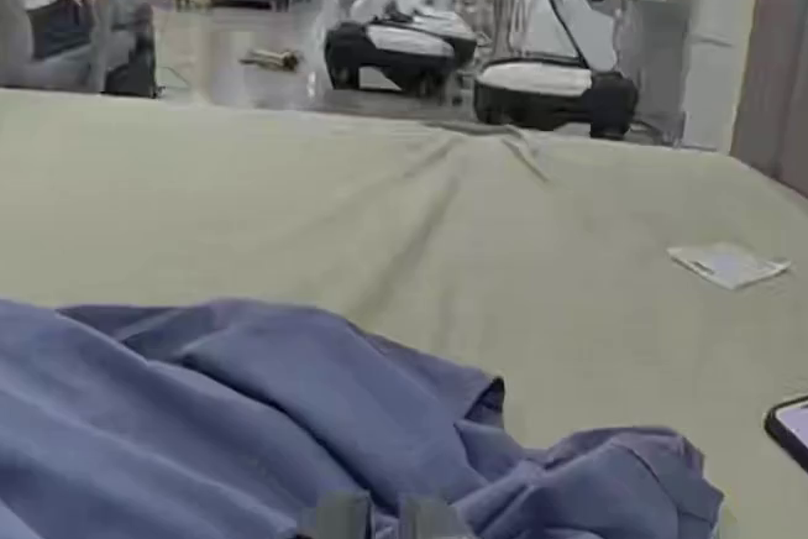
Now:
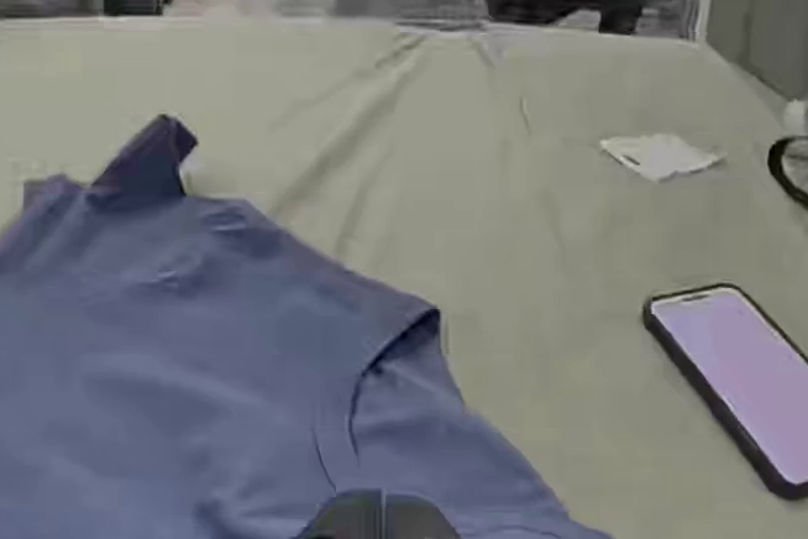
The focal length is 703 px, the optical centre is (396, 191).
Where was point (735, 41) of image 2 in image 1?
[766, 152]
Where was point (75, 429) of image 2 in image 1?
out of view
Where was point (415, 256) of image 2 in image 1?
[522, 366]
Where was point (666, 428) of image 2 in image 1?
out of view
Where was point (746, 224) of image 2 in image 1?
out of view
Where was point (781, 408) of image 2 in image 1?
out of view
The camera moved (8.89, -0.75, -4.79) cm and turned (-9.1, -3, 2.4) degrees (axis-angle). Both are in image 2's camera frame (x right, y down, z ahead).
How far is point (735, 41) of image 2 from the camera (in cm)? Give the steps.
In image 1: (766, 152)
Lens distortion: too large to triangulate
Depth ≈ 93.7 cm
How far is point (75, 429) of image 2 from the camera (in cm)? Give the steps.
In image 1: out of view, so can't triangulate
Depth ≈ 30.7 cm
